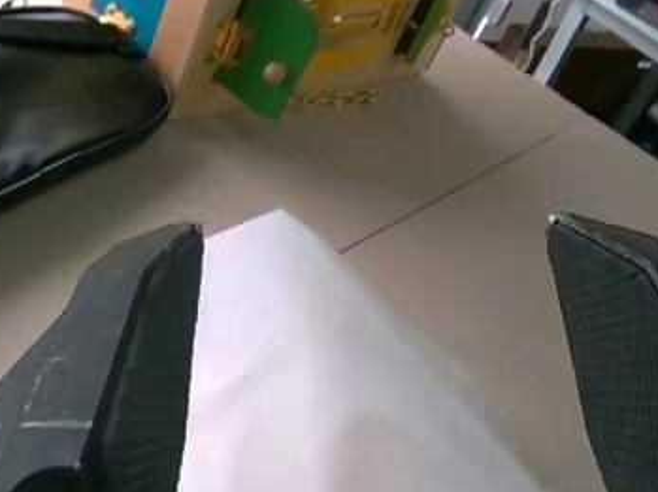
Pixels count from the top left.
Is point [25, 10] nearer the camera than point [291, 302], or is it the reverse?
Point [291, 302].
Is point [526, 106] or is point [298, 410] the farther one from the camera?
Point [526, 106].
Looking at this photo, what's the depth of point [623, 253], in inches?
3.3 in.
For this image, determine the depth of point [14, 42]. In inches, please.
14.5 in.
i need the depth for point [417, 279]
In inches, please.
16.3 in.
